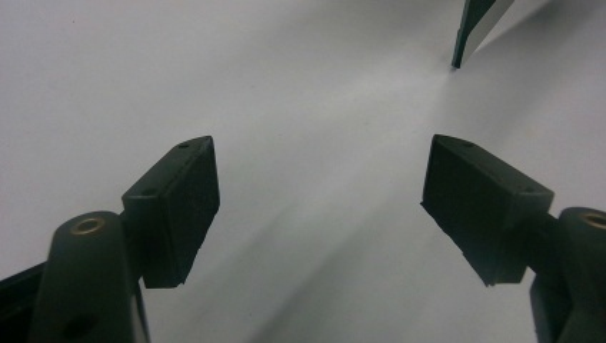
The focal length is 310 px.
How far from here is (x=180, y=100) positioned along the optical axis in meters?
0.164

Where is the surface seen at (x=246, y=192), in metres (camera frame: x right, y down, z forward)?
(-0.026, 0.009, 0.140)

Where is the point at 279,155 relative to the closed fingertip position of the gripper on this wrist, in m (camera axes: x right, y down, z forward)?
(-0.016, -0.004, 0.045)

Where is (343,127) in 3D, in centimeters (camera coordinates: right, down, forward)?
(2.1, -2.3, 16.5)

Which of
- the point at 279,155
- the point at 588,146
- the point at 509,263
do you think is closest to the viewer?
the point at 509,263

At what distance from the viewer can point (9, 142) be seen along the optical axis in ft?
0.466

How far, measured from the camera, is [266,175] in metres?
0.146

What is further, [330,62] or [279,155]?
[330,62]

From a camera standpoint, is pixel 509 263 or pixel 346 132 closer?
pixel 509 263

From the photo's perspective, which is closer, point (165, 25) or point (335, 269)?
point (335, 269)

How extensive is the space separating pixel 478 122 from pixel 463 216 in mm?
111

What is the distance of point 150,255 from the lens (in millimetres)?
75

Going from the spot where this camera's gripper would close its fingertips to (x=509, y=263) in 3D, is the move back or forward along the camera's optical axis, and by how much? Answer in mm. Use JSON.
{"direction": "back", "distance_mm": 30}

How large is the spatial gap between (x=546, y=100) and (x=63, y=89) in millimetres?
278

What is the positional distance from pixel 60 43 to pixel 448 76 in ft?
0.763

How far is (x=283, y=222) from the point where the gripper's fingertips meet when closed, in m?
0.040

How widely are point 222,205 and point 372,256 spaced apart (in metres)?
0.068

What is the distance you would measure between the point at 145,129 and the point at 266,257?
0.089 m

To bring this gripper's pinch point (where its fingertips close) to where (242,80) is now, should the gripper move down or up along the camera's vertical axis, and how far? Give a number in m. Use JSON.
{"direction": "up", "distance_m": 0.047}

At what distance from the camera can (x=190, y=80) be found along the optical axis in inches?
6.78

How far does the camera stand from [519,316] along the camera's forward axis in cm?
12.3

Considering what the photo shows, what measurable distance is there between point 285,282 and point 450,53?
183 millimetres

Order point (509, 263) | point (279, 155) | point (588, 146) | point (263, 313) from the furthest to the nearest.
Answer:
point (588, 146) > point (279, 155) > point (263, 313) > point (509, 263)

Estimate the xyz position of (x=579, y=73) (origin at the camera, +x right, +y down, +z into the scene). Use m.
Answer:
(0.188, -0.067, 0.209)

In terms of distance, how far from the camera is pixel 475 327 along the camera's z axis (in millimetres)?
120

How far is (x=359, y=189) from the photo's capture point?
14.7 cm

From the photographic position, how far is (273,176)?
5.74 inches
